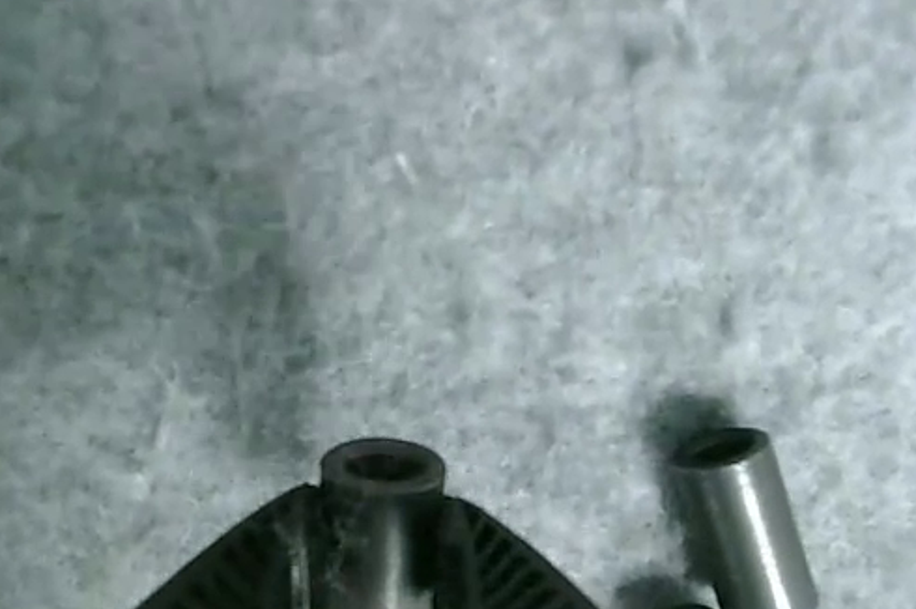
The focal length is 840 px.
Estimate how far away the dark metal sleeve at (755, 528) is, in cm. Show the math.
Real size ~ 1.5 cm
Edges: (712, 544), (793, 515)
Size in pixels = sqrt((793 - 712)**2 + (544 - 515)**2) = 86 px
Distance from the camera = focal length * real size / size in pixels = 840 * 1.5 / 86 = 14.7 cm
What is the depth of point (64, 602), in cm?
17.3
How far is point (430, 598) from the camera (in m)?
0.119
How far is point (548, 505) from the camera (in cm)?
16.4
